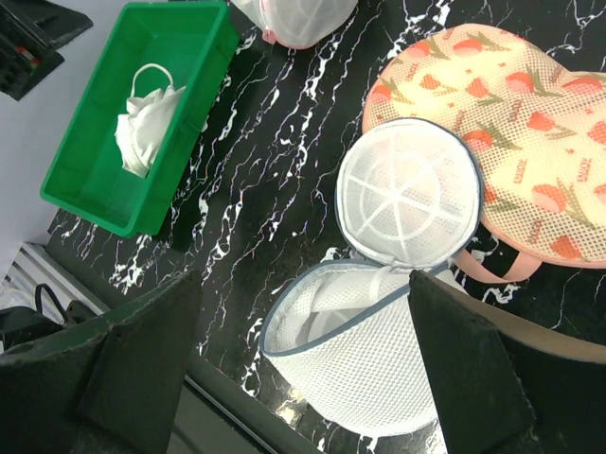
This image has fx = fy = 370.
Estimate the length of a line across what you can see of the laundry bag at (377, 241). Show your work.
True size ≈ 30.7 cm
Opposite edges: (338, 423), (404, 119)
Apparent size = √((404 − 338)² + (423 − 119)²) = 311 px
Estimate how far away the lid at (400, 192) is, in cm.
39.5
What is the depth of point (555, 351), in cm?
6.9
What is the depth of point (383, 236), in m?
0.394
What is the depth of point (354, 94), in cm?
47.9
